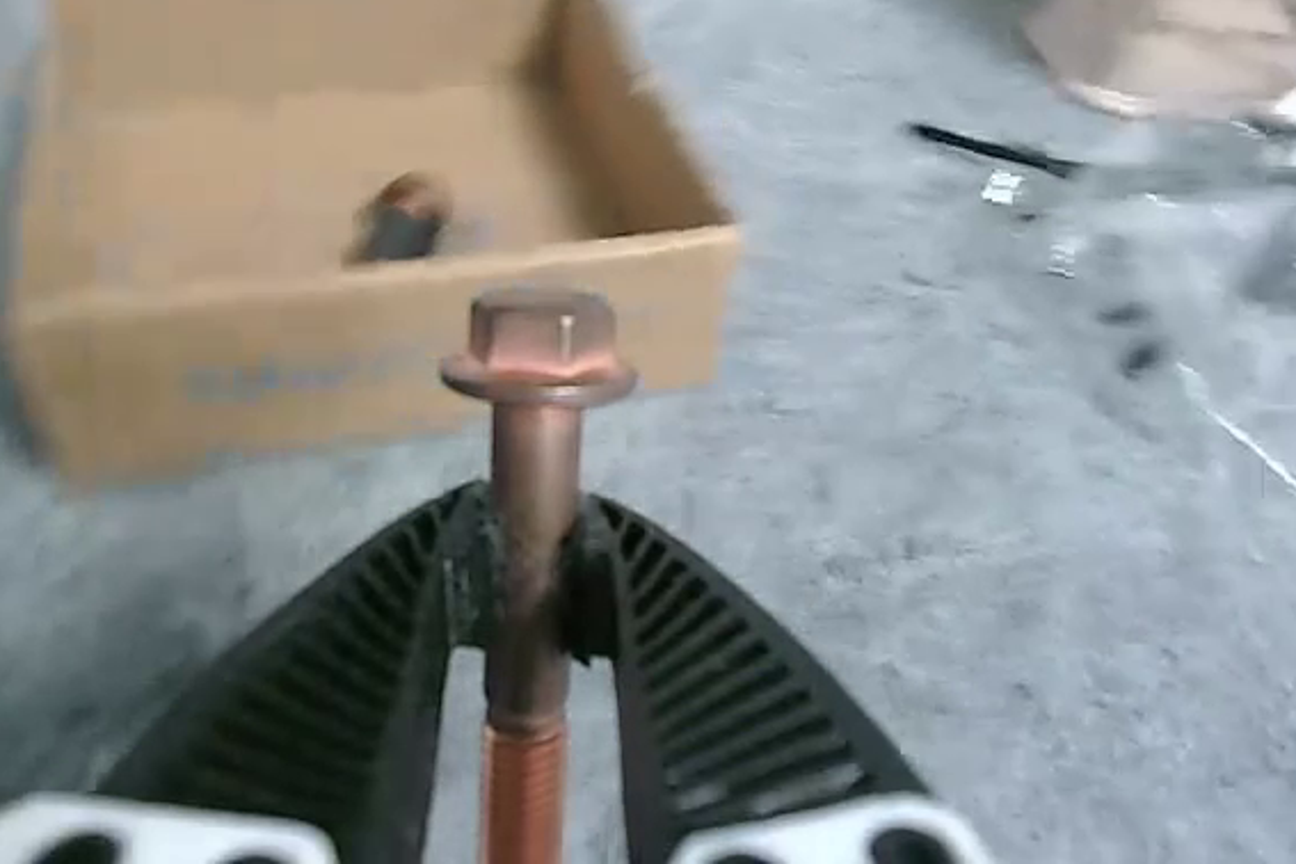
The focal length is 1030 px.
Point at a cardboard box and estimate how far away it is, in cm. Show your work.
Position in the image: (184, 337)
Endpoints: (12, 216), (723, 204)
Size in the image = sqrt((723 - 12)^2 + (216 - 204)^2) = 711 px
Actual size: about 15.3 cm
Depth = focal length * actual size / size in the image = 1030 * 15.3 / 711 = 22.2 cm
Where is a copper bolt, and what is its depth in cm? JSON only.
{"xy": [531, 371], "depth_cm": 11.1}
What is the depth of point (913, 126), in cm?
36.8
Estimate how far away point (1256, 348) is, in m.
0.301
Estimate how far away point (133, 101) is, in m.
0.317
